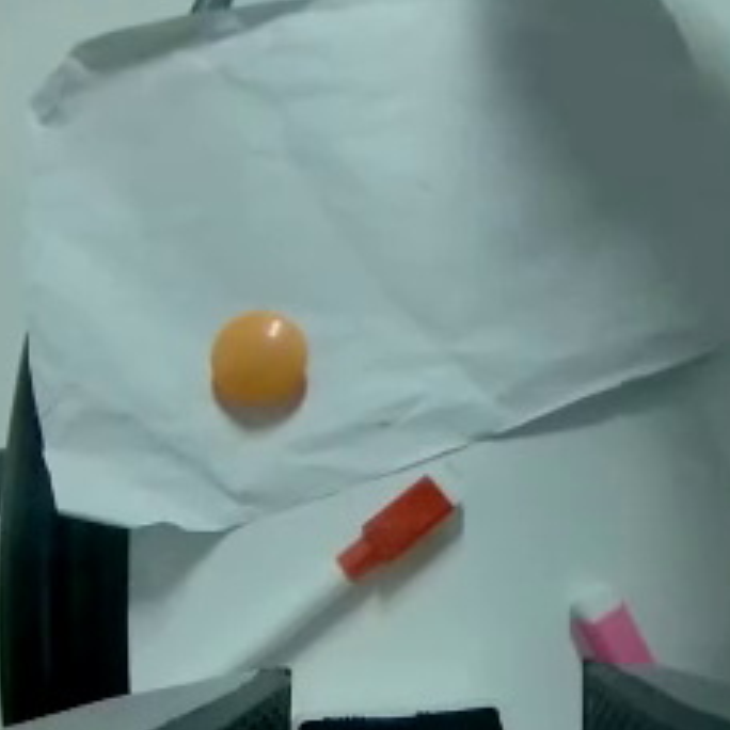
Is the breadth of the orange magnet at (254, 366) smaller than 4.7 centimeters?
Yep
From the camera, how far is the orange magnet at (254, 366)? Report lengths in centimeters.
13.8 centimeters
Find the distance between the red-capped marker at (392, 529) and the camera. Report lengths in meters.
0.130 meters
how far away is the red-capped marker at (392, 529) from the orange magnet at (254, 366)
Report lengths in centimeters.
6.3 centimeters
